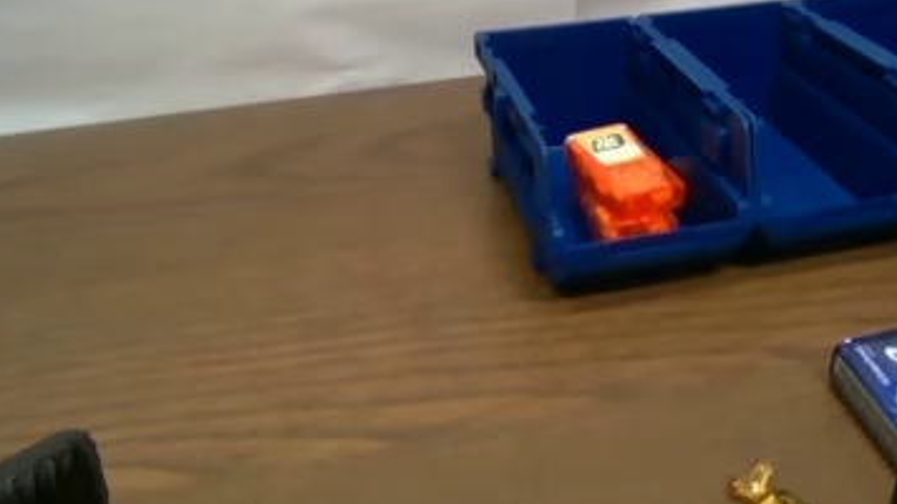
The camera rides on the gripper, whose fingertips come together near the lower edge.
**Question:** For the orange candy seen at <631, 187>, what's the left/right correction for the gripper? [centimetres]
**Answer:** Probably 5.4 centimetres to the right.

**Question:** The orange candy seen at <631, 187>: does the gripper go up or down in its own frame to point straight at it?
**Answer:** You'd move down.

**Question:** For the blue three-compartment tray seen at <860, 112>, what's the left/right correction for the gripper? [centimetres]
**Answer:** Probably 18.2 centimetres to the right.

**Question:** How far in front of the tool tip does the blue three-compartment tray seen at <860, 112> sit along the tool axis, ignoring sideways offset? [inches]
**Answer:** Approximately 14.0 inches.

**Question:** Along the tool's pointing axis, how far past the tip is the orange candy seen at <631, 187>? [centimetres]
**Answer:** Roughly 28.8 centimetres.

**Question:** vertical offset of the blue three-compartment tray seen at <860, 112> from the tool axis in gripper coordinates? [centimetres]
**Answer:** The gripper should go 8.6 centimetres down.

